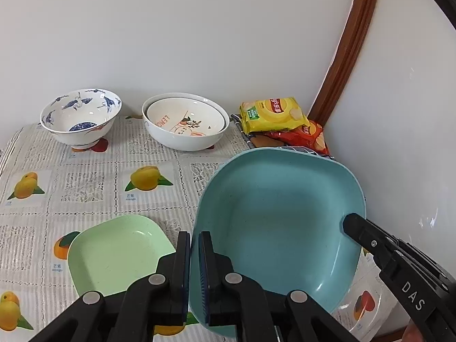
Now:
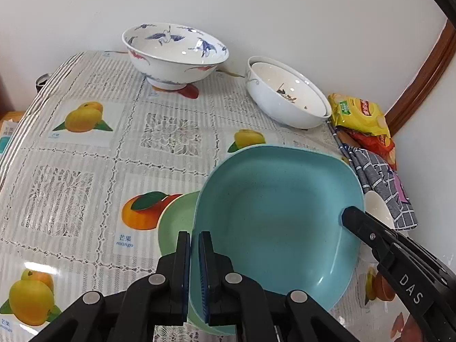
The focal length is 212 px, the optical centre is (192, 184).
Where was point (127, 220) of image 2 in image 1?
[57, 254]
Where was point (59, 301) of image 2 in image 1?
[23, 312]
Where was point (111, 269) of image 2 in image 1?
[50, 287]
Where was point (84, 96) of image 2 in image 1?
[24, 168]
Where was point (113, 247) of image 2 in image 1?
[50, 273]
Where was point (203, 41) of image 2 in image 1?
[106, 98]
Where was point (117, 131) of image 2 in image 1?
[47, 193]
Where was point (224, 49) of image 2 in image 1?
[119, 102]
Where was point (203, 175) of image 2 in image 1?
[107, 213]
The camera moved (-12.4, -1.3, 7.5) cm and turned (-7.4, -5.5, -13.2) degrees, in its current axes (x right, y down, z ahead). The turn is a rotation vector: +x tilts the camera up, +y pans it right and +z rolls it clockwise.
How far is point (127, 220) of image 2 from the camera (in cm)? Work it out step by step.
Match in image 1: (57, 254)
Lens distortion: too large to triangulate
Depth by eye ≈ 20.7 cm
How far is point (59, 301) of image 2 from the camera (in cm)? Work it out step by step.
Match in image 1: (23, 312)
Lens distortion: too large to triangulate
Depth by eye ≈ 14.6 cm
